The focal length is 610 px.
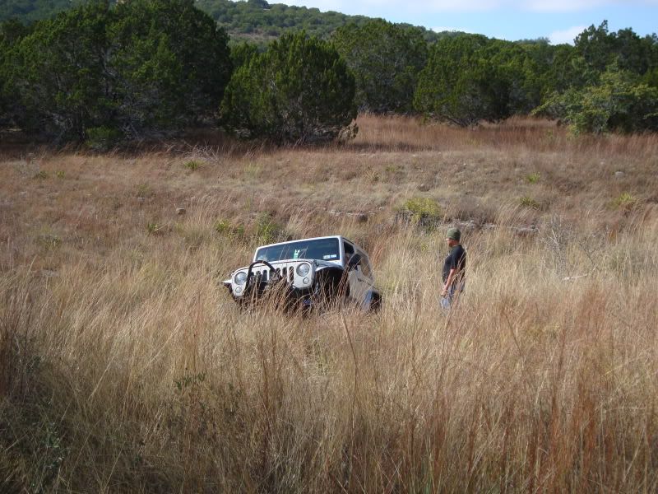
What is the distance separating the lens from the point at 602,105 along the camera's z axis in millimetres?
21234

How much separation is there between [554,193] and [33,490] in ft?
45.8

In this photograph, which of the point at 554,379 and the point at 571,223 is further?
the point at 571,223

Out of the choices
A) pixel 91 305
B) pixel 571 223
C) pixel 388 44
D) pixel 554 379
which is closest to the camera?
pixel 554 379

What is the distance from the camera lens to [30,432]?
303cm

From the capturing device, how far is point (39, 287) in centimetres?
526

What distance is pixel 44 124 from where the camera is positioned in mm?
19906

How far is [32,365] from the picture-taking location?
3.51m

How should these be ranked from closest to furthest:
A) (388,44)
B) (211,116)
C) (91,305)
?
(91,305), (211,116), (388,44)

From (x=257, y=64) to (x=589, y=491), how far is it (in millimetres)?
19925

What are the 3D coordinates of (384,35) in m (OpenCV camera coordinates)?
(2.69, -10.23, 29.81)

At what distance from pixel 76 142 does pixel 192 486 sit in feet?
60.2

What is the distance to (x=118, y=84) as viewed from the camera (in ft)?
63.0

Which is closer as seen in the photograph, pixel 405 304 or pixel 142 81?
pixel 405 304

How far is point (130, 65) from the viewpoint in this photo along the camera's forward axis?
18.8 metres

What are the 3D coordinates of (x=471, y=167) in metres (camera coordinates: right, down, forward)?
(3.82, -2.13, 16.47)

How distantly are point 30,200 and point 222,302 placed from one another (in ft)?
30.4

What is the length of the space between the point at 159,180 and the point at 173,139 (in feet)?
16.2

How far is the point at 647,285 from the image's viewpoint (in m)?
5.67

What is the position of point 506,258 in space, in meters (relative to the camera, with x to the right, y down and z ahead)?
(2.64, 0.18, 9.16)

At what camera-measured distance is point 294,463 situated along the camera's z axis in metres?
2.78

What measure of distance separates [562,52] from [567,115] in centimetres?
1117

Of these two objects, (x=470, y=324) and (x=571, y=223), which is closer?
(x=470, y=324)
